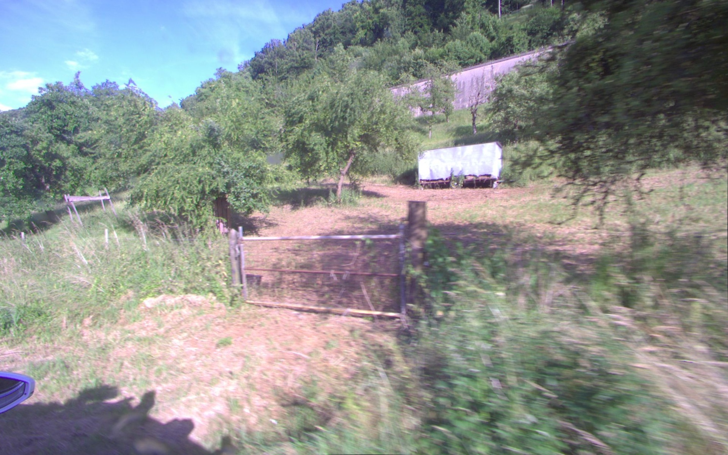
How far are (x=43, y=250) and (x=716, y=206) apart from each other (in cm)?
1909

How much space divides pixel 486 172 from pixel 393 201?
5.91 m

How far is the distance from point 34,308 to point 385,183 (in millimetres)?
22497

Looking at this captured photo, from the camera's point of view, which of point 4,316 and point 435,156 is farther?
point 435,156

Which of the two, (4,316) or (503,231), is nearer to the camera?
(4,316)

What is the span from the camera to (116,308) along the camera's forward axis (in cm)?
637

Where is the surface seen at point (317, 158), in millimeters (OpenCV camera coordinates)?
(-1963, -3090, 15736)

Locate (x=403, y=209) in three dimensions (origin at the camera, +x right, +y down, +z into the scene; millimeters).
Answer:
(1895, -1184, 17992)

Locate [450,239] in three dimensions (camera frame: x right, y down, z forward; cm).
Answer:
(268, 16, 1161)

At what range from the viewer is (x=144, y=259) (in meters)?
7.46

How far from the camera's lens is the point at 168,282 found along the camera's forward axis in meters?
6.83

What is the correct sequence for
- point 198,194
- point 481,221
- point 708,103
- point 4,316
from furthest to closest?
1. point 481,221
2. point 198,194
3. point 4,316
4. point 708,103

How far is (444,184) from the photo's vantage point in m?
23.6

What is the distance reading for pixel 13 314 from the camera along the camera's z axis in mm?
5696

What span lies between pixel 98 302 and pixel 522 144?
26.3 feet

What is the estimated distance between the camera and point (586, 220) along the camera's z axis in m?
11.6

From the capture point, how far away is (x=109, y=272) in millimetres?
7419

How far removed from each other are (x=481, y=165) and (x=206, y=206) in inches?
602

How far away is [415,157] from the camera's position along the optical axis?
61.5 ft

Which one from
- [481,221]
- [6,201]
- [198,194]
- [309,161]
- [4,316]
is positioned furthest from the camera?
[6,201]

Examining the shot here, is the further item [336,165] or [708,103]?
[336,165]

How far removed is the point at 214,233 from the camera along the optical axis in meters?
12.3

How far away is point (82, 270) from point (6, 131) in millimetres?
17073
